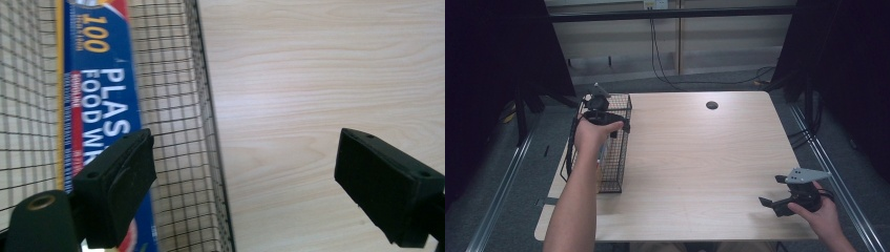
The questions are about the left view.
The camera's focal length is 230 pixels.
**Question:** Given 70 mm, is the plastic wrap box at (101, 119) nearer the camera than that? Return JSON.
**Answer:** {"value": false}

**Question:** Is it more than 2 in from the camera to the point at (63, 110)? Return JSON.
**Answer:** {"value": true}

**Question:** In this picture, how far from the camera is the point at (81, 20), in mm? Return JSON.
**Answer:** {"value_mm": 152}

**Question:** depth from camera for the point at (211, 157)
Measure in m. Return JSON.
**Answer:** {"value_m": 0.237}

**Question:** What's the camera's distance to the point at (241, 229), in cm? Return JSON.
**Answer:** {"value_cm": 24.6}

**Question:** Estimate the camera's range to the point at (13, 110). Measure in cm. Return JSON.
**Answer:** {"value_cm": 21.2}

